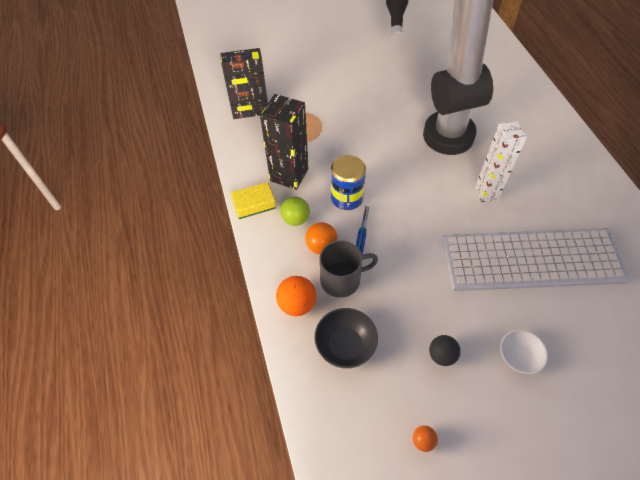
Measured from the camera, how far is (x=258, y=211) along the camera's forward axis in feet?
3.81

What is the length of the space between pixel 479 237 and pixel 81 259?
1.56m

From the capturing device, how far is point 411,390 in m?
0.95

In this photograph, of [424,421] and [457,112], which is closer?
[424,421]

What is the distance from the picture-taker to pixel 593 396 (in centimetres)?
93.7

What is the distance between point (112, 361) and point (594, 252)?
59.93 inches

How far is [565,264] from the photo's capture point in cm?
106.5

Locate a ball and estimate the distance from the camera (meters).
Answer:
[425, 438], 0.862 meters

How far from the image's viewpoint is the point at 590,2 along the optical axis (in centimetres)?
284.8

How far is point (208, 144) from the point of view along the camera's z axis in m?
2.33

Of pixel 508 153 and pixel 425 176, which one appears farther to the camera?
pixel 425 176

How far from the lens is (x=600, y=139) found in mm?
2302

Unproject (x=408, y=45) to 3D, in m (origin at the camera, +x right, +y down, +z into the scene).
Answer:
(0.253, -0.556, 1.478)

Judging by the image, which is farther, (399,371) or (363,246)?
(363,246)

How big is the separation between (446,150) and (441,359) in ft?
1.75

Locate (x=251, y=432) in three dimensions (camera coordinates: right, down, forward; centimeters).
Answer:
(-21.9, 61.5, 165.1)

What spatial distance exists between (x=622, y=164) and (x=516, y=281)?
1535 millimetres

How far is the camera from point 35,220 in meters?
2.11

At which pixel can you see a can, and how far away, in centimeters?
(347, 182), 108.0 centimeters
